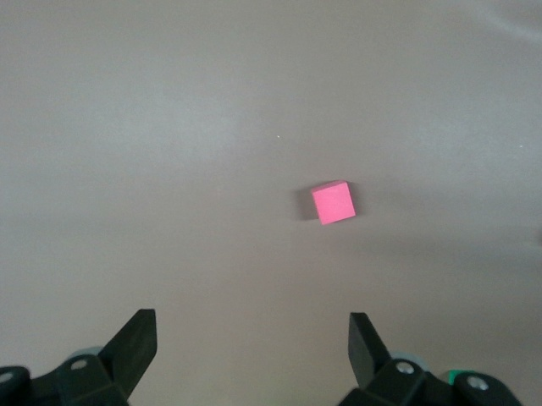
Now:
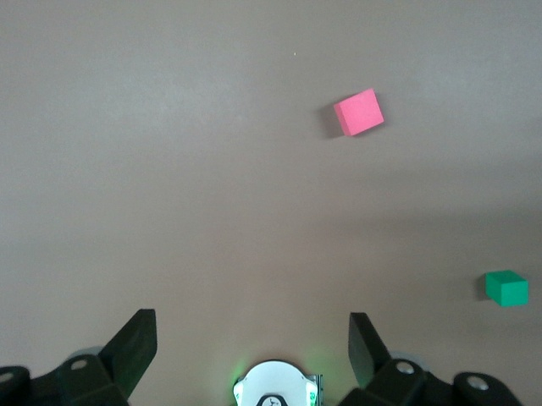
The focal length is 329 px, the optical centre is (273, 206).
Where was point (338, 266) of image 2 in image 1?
[300, 345]
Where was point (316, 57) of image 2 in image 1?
[298, 141]
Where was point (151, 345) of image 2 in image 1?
on the gripper
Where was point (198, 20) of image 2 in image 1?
[189, 95]
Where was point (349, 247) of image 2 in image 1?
[313, 327]
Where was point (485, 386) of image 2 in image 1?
on the gripper
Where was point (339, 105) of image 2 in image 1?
[314, 193]
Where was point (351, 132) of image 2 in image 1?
[324, 221]
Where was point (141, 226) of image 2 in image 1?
[110, 280]
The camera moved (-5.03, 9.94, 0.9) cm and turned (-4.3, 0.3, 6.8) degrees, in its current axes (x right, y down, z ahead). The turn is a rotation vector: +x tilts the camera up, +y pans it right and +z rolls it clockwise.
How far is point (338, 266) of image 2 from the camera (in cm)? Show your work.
In image 1: (300, 345)
Lens distortion: small
With the camera's turn undone = (300, 345) rotated by (4.3, -0.3, -6.8) degrees = (312, 313)
Shift in y = 313 − 266 = 47 px
Pixels from centre = 313 − 206 = 107 px
Depth = (focal length × move down − pixels from centre × move ahead) / shift = (329 × 9.94 − 107 × 0.9) / 47 = (3270.26 − 96.3) / 47 = 3173.96 / 47 = 67.5 cm
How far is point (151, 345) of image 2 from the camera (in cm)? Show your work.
In image 1: it moves with the camera, so can't triangulate
Estimated depth ≈ 14.5 cm
